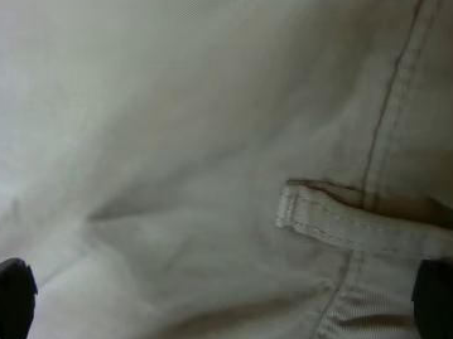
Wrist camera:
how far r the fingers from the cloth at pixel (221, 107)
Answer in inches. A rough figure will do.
2 inches
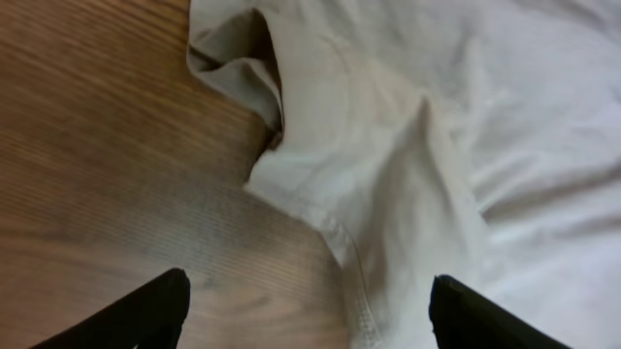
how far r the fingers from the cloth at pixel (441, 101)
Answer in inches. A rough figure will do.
6 inches
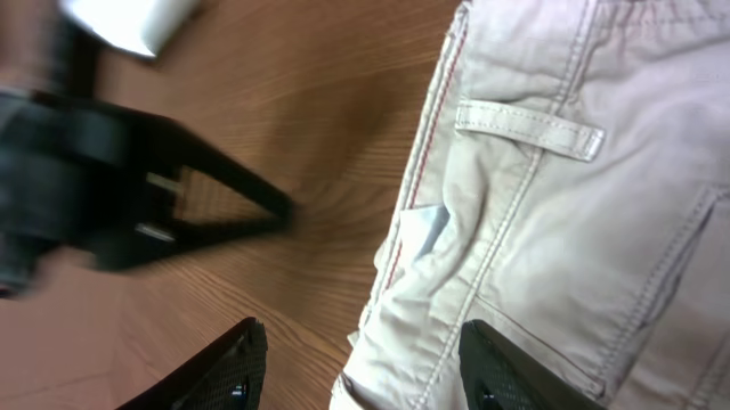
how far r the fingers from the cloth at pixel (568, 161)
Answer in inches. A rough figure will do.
6 inches
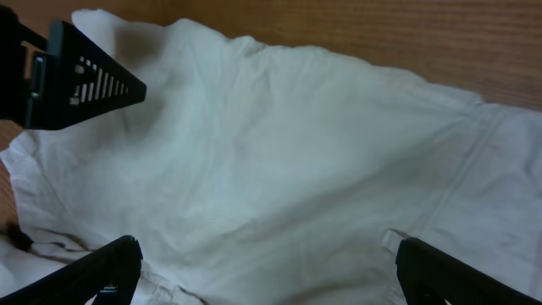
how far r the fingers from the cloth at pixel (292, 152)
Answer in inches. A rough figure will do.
6 inches
